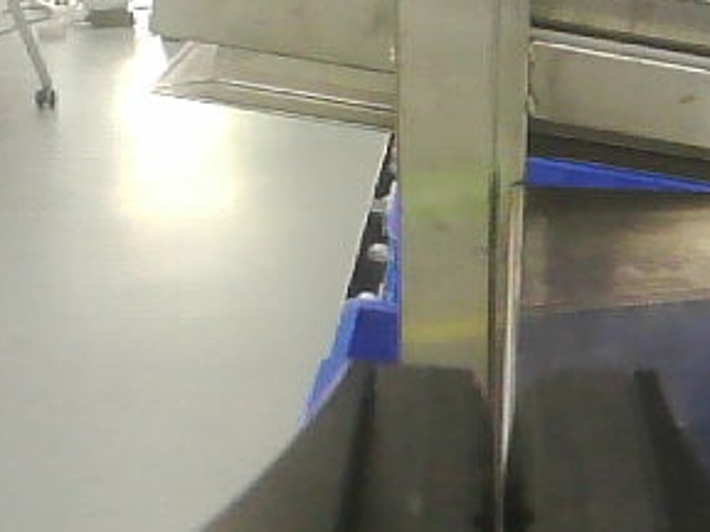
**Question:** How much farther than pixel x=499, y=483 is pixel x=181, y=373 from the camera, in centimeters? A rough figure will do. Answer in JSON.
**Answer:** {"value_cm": 188}

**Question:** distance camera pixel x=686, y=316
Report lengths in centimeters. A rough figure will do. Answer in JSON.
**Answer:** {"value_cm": 47}

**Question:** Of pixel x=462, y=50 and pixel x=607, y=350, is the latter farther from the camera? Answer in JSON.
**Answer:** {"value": false}

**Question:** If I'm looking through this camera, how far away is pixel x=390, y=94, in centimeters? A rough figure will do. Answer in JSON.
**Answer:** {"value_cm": 63}

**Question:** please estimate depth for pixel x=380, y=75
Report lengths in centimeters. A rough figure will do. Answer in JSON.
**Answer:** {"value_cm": 63}

